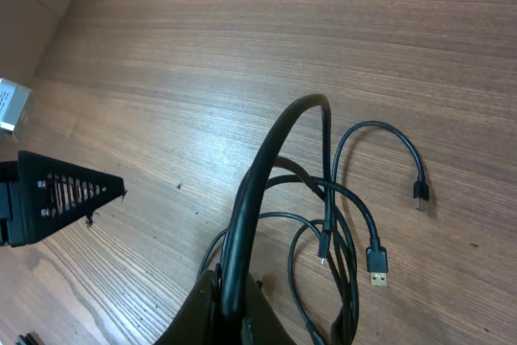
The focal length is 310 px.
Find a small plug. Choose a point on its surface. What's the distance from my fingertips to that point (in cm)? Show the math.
Where the fingertips would meet: pixel (227, 286), depth ≈ 9.5 cm
Small plug: pixel (421, 188), depth ≈ 33.0 cm
Ahead = object depth − fingertip depth = 33.0 − 9.5 = 23.5 cm
Right of the fingertips ≈ 20.7 cm
Down from the fingertips ≈ -1.7 cm
Total distance = √(ahead² + right² + down²) = √(23.5² + 20.7² + (-1.7)²) = 31.4 cm
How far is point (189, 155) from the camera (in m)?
0.496
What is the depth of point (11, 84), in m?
0.251
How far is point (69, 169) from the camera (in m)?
0.236
